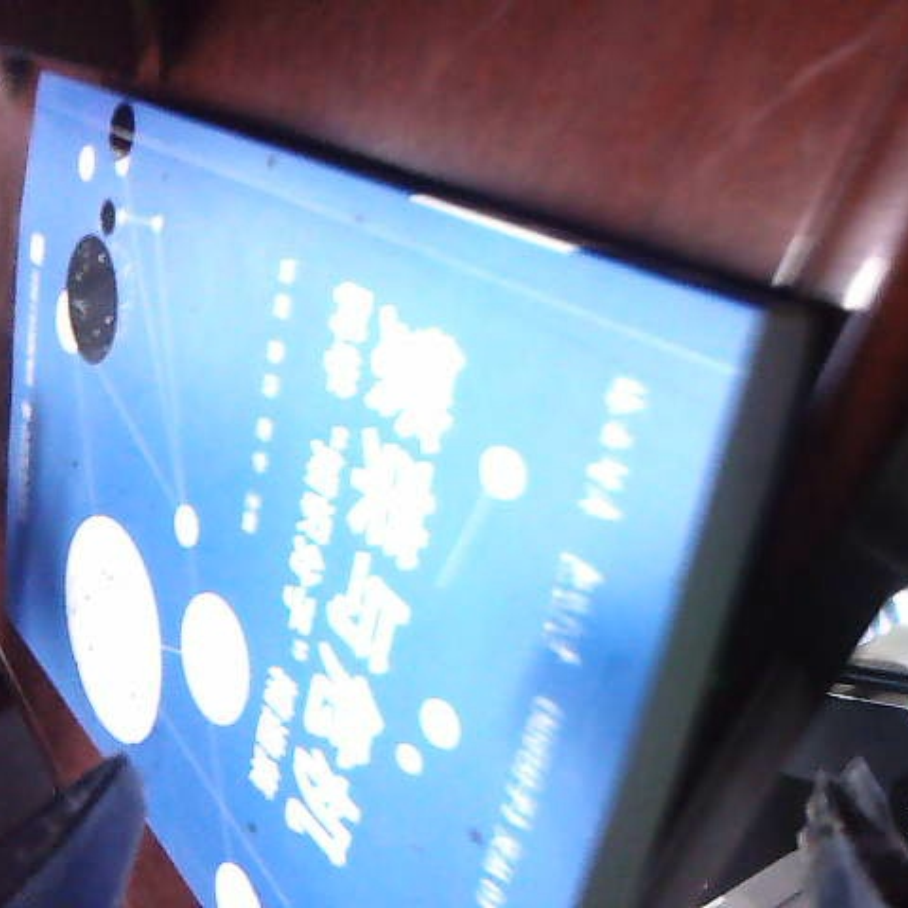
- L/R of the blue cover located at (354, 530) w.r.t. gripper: left
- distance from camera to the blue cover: 6.0 in
